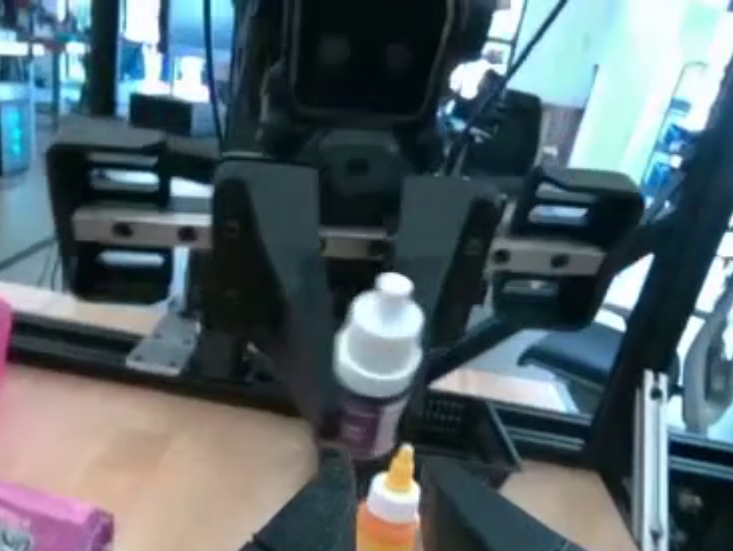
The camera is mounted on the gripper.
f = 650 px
tool tip to the yellow bottle near <387, 511> along axis (cm)	20
tool tip to the dark white-capped bottle near <379, 339> along axis (cm)	3
the yellow bottle near <387, 511> sideways correction (cm; positive means right)	2
Fingers up or down in cam image for the dark white-capped bottle near <379, 339>	up
